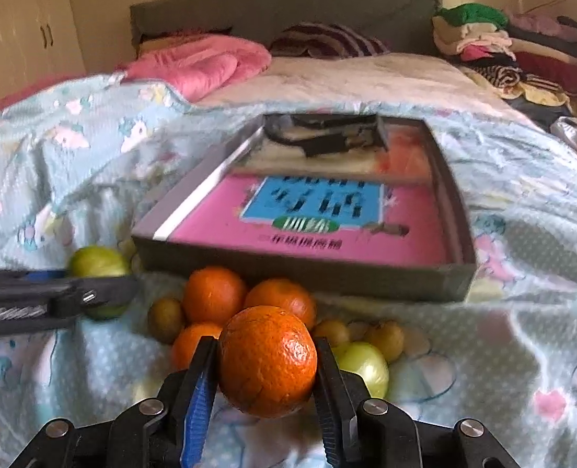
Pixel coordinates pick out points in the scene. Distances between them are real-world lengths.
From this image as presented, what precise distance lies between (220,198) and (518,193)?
0.302 meters

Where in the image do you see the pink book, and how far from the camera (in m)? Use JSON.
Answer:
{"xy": [309, 219], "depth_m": 0.259}

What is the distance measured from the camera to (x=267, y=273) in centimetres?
18.7

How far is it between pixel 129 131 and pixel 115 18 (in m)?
2.487

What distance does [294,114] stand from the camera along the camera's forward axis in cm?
42.4

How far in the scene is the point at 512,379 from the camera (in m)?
0.125

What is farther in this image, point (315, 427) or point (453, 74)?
point (453, 74)

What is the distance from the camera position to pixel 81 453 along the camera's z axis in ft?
0.162

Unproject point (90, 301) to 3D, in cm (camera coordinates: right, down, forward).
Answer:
(-10.7, 3.5, 14.9)

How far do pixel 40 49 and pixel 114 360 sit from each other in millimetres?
2962

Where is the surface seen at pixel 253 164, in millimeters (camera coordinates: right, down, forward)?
(-36, -75, 339)

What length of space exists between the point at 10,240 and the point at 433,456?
1.260 ft

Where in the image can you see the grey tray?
(455, 266)

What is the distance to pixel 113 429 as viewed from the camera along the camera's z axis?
0.183 feet

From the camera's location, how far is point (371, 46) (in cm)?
142.6

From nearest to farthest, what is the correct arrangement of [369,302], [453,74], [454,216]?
[369,302] < [454,216] < [453,74]

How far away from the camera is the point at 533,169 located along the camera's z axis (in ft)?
1.070

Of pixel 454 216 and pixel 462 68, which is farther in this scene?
pixel 462 68

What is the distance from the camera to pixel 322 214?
0.263 meters
